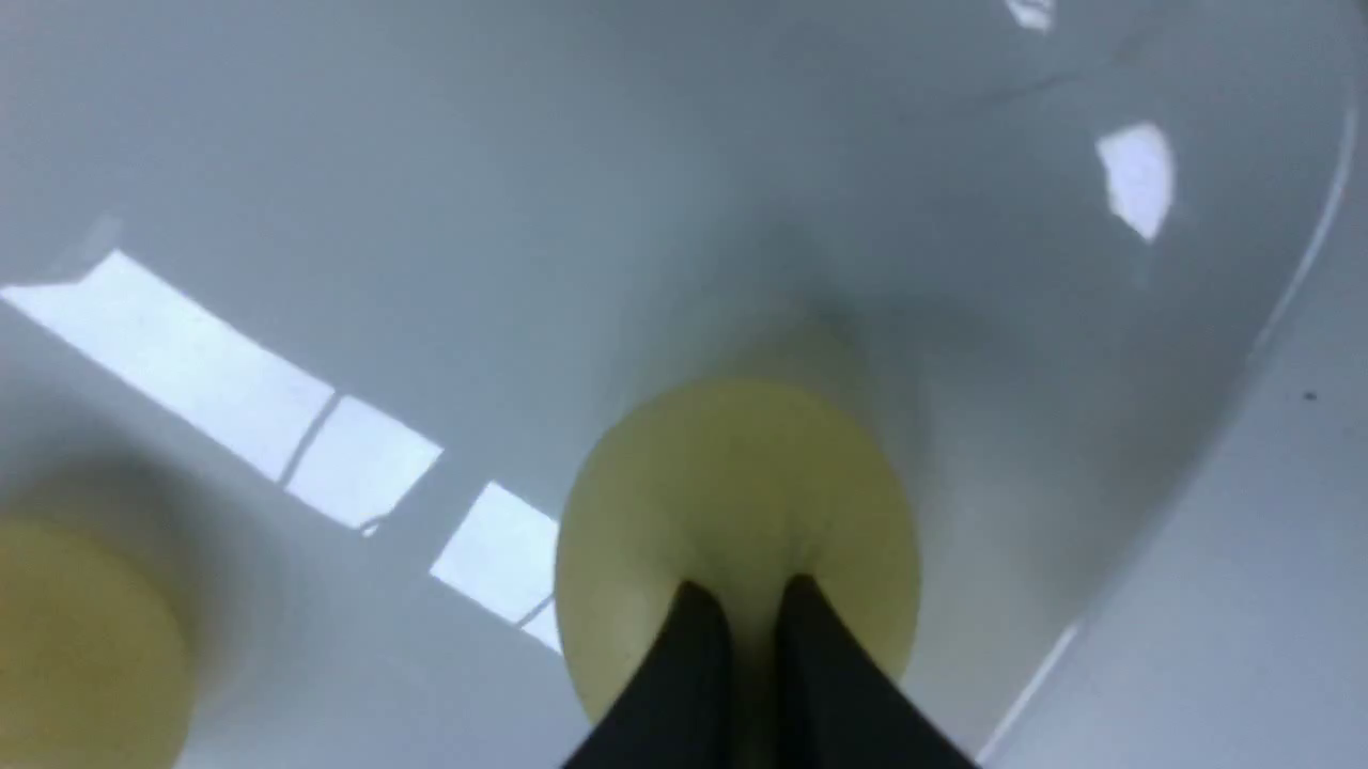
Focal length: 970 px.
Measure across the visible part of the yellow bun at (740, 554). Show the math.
Real size ≈ 5.0 cm
Opposite edges: (557, 554), (915, 554)
Apparent size = 915 − 557 = 358 px
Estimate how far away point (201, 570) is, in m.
0.171
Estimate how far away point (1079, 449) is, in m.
0.152
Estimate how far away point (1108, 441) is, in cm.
15.1
